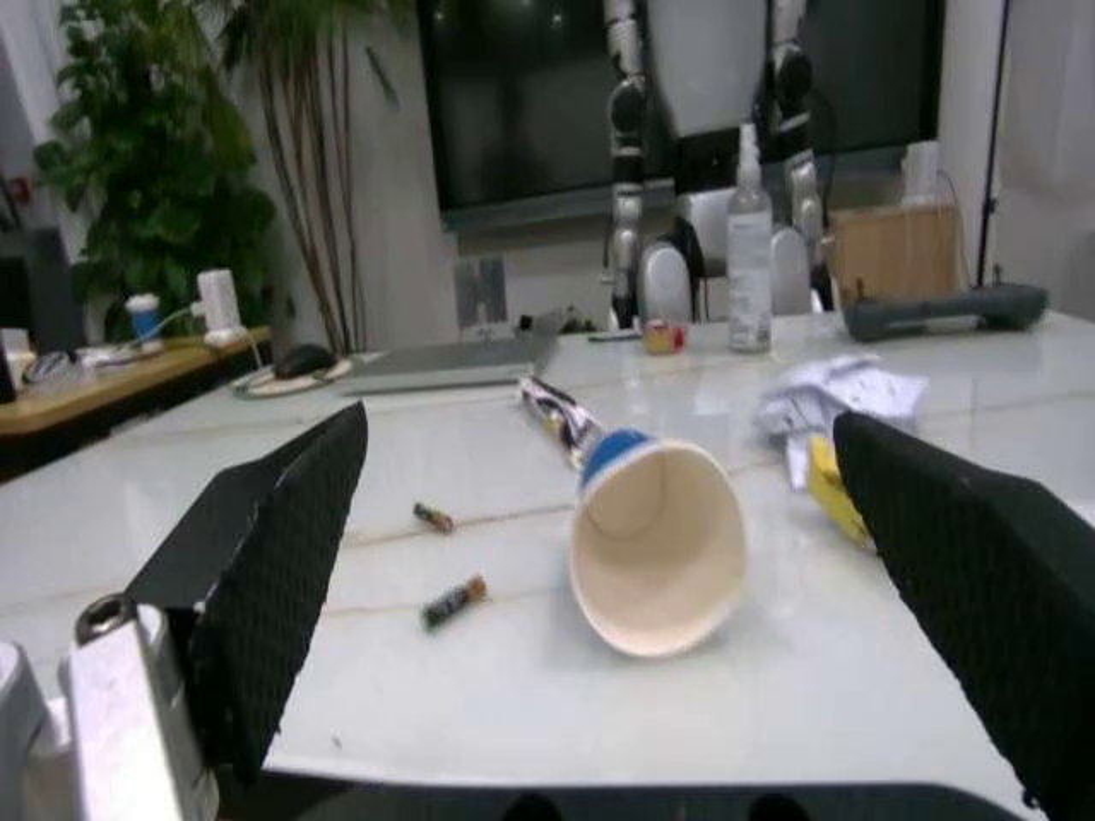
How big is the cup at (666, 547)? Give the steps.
True span ≈ 9.1 cm
Opposite edges: (572, 532), (745, 561)
Span in pixels = sqrt((745 - 572)^2 + (561 - 532)^2) = 175 px
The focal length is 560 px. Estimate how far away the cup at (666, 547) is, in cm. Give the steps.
Depth = focal length * true span / span in pixels = 560 * 9.1 / 175 = 29.1 cm
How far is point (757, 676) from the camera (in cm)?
26.9
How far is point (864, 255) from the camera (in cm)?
198.2
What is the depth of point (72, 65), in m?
2.393
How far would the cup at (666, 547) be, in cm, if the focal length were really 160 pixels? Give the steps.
Depth = focal length * true span / span in pixels = 160 * 9.1 / 175 = 8.3 cm
